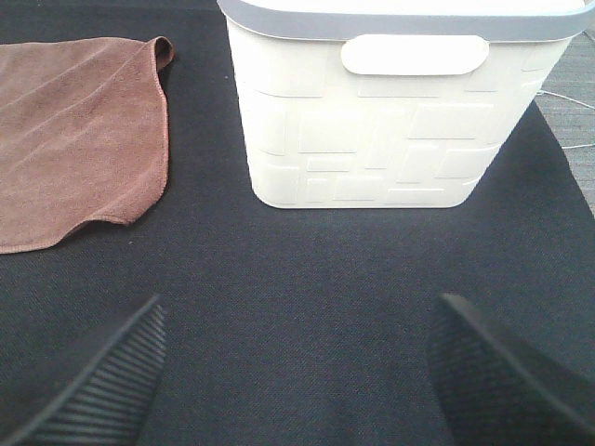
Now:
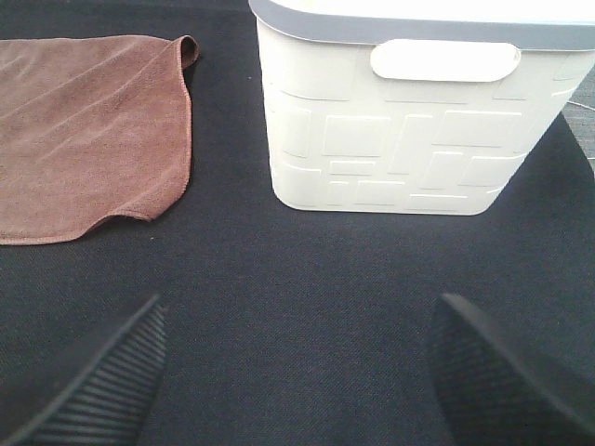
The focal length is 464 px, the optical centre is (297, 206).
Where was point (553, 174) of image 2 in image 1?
[528, 164]
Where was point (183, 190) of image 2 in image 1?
[161, 193]
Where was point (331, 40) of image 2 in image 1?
[301, 37]
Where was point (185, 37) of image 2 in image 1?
[159, 38]
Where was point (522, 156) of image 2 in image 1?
[496, 147]
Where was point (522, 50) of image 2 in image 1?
[489, 42]
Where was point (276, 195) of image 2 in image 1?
[256, 194]
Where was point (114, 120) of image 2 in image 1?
[89, 124]
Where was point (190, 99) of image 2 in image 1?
[166, 101]
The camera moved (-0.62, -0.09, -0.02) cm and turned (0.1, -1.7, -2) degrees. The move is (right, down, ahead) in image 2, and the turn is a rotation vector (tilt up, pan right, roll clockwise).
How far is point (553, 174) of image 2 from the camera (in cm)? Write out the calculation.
Same point in image 1: (528, 164)
Lens distortion: small
Without the rotation = (528, 164) rotated by (-0.1, 1.7, 2) degrees = (547, 173)
Disparity in x = 547 − 553 = -6 px, too small to triangulate
Estimated depth ≈ 49.3 cm
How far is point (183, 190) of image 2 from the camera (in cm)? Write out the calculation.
Same point in image 1: (161, 193)
Lens distortion: small
Without the rotation = (161, 193) rotated by (-0.1, 1.7, 2) degrees = (176, 189)
Disparity in x = 176 − 183 = -7 px, too small to triangulate
Estimated depth ≈ 45.0 cm
